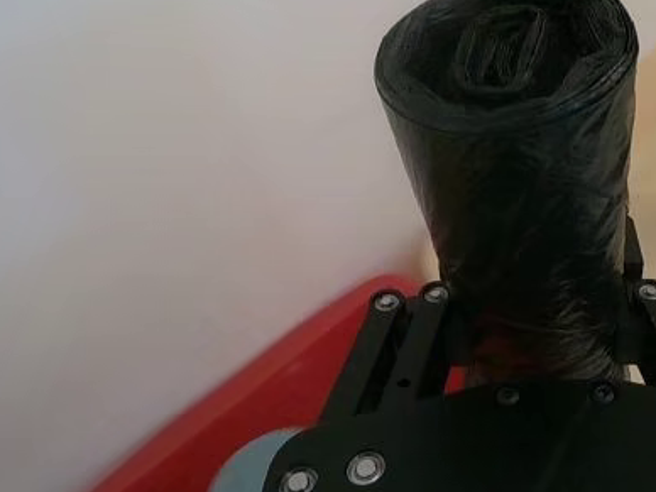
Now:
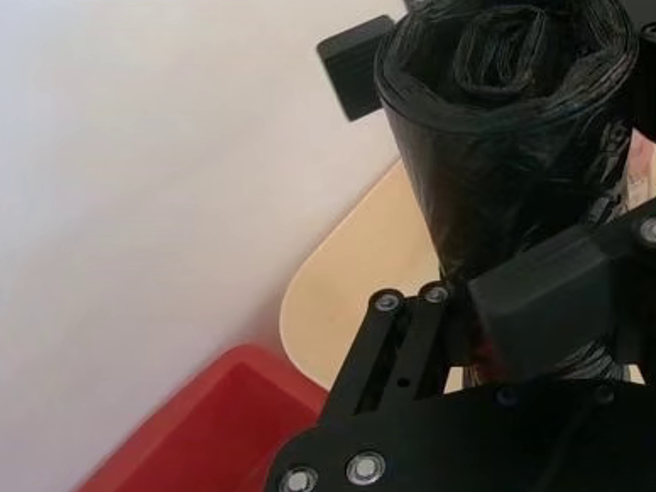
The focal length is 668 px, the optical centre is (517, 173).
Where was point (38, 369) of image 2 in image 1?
[238, 249]
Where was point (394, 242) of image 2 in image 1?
hidden
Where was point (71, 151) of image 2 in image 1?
[299, 70]
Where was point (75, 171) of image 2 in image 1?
[298, 87]
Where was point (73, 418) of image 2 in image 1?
[251, 302]
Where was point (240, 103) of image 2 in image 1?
hidden
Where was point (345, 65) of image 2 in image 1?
moved
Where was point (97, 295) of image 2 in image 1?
[289, 198]
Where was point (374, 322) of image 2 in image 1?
on the gripper
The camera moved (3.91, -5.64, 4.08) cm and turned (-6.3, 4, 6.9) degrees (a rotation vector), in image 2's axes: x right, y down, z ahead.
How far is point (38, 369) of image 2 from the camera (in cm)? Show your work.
In image 1: (238, 249)
Lens distortion: too large to triangulate
Depth by eye ≈ 24.9 cm
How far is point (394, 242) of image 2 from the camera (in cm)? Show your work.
In image 1: hidden, so can't triangulate
Depth by eye ≈ 39.8 cm
